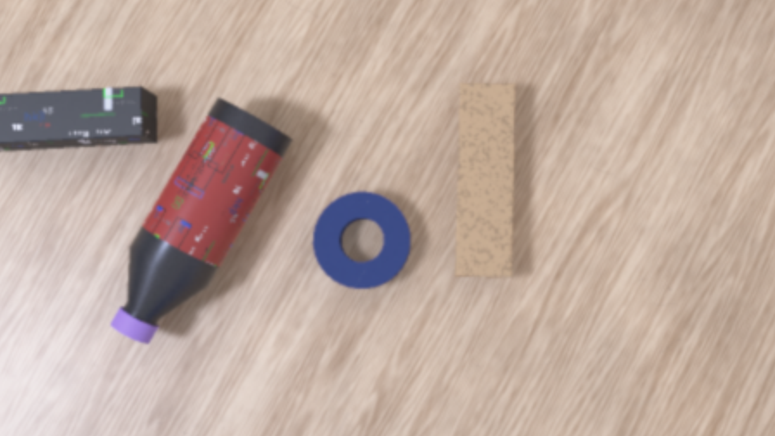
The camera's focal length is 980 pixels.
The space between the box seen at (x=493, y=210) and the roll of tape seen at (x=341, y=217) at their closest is 3 cm.
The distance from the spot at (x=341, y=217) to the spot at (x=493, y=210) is 11 cm.
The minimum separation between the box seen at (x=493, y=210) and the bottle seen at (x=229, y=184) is 12 cm.
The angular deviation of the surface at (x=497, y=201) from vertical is 90 degrees.
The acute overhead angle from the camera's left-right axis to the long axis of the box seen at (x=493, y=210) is 88 degrees.
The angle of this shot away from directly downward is 6 degrees.
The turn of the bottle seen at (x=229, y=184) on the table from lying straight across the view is 61 degrees.
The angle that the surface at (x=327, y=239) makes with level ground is 0 degrees.
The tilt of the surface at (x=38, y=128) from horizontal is 0 degrees.
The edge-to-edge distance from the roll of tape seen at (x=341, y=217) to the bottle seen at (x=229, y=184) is 4 cm.
